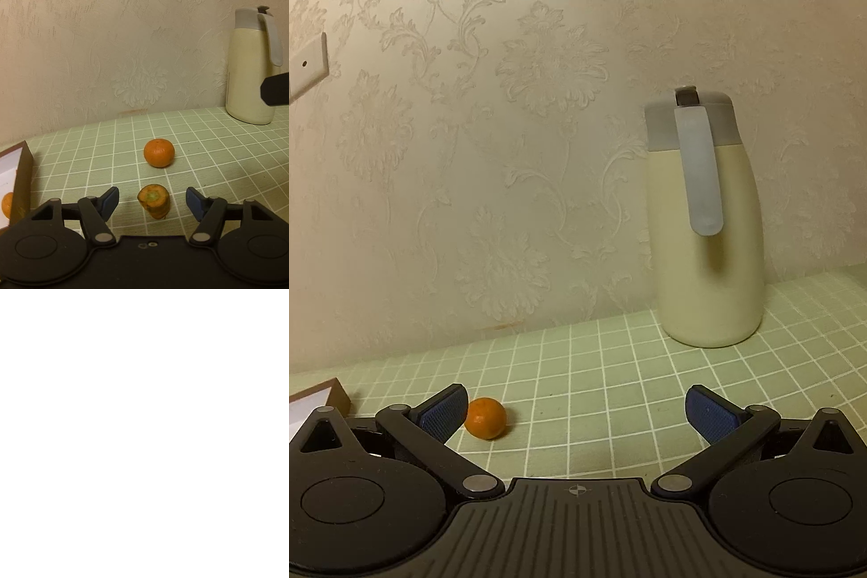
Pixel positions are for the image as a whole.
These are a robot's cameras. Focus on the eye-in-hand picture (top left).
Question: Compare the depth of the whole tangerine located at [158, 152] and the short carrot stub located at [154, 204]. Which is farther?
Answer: For the whole tangerine located at [158, 152] versus the short carrot stub located at [154, 204], the deeper object is the whole tangerine.

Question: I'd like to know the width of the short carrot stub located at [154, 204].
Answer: For the short carrot stub located at [154, 204], the width is 3.8 centimeters.

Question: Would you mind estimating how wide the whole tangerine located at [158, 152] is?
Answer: The breadth of the whole tangerine located at [158, 152] is about 4.3 centimeters.

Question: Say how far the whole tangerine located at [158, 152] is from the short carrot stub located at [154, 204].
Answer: Going straight from the whole tangerine located at [158, 152] to the short carrot stub located at [154, 204] covers 8.0 centimeters.

